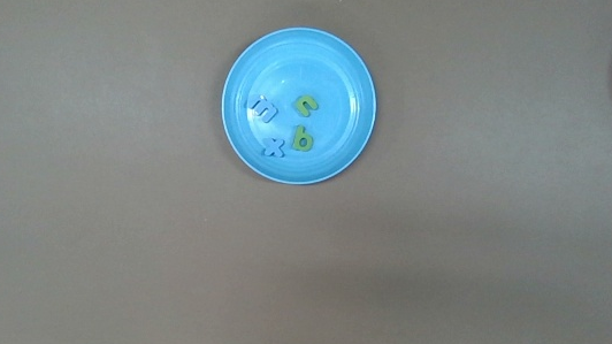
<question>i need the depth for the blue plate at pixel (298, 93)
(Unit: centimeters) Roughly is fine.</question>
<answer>59 centimeters</answer>
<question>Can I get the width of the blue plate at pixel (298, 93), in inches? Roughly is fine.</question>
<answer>8 inches</answer>
